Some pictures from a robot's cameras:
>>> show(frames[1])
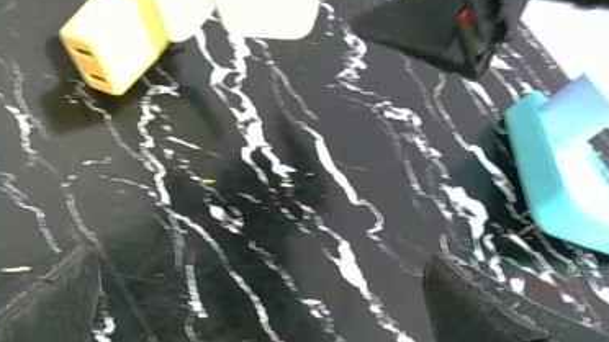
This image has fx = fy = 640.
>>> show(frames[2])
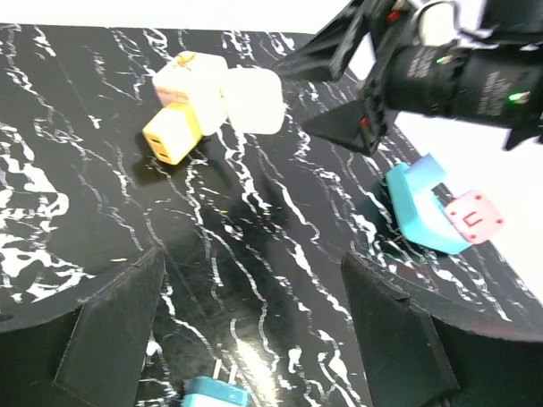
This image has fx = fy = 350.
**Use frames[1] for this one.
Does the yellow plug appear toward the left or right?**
left

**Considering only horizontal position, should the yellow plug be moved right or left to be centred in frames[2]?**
right

